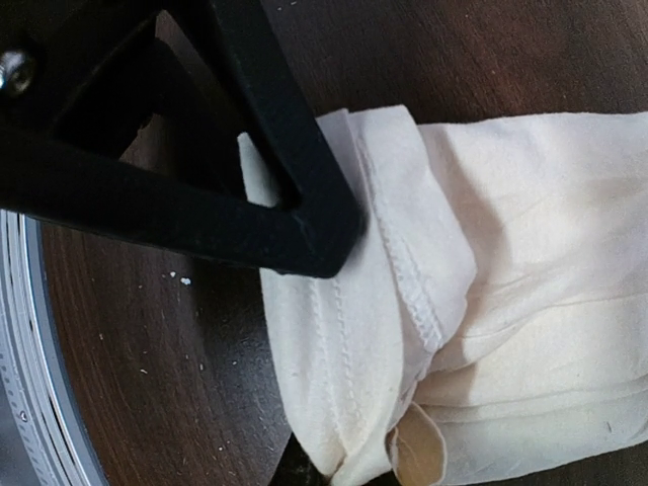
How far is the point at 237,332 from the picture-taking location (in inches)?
4.35

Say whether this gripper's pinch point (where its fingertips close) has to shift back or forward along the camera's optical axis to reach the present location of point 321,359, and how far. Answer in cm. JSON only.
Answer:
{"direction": "back", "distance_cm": 2.5}

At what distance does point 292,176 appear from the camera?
2.39 inches

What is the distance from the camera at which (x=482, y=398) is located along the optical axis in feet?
0.246

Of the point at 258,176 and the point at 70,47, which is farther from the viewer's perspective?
the point at 258,176

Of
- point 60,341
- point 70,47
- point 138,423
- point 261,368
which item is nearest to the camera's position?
point 70,47

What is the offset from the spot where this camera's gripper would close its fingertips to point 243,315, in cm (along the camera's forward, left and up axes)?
(1.8, 3.0, 3.0)

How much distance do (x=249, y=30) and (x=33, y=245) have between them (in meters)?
0.211

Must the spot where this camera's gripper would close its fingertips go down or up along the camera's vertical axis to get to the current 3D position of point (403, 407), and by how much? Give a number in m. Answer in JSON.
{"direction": "up", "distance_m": 0.021}

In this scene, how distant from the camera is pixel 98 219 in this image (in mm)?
40

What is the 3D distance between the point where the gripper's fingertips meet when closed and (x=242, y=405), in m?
0.038

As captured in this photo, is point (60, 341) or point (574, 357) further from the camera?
point (60, 341)

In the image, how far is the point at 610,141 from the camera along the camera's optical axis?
2.52 inches

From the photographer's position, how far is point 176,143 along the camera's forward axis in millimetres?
119

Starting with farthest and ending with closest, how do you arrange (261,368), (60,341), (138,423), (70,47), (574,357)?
(60,341)
(138,423)
(261,368)
(574,357)
(70,47)

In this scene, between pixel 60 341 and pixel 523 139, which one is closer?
pixel 523 139

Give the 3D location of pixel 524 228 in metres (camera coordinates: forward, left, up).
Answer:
(0.072, -0.046, 0.003)

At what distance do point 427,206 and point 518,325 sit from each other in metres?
0.039

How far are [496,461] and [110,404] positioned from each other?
173 millimetres

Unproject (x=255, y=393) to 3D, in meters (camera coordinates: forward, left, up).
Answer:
(0.109, 0.025, -0.053)

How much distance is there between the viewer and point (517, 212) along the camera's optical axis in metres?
0.073

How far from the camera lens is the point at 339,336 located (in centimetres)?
6.7

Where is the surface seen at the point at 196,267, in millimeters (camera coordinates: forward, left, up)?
(116, 47, -10)

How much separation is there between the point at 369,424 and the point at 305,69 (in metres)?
0.102

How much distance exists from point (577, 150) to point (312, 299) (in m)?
0.072

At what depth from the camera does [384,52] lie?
9.4 centimetres

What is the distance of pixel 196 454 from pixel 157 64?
0.481ft
